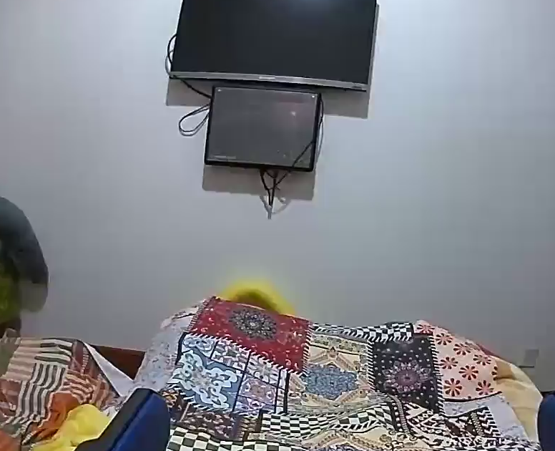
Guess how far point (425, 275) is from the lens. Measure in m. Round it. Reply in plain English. Roughly 1.6 m from the viewpoint.
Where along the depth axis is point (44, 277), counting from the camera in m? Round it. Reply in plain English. Roughly 1.7 m from the viewpoint.
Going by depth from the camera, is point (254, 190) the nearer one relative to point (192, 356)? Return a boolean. false
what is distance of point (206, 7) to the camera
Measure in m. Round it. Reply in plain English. The camera is 1.5 m from point (206, 7).
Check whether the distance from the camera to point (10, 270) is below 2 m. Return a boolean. true
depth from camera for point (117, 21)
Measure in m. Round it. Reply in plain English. Looks like 1.6 m.
